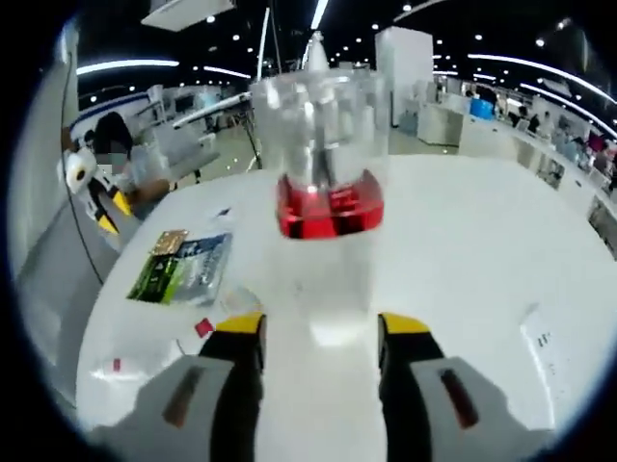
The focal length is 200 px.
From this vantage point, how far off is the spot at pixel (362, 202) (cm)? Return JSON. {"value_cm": 6.2}
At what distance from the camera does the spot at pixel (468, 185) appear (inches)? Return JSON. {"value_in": 12.6}
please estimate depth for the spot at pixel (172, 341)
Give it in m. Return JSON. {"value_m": 0.133}
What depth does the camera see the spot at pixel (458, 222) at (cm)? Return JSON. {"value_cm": 23.5}
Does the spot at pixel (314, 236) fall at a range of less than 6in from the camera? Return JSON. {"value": true}
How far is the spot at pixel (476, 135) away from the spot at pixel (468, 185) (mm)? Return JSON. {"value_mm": 2423}
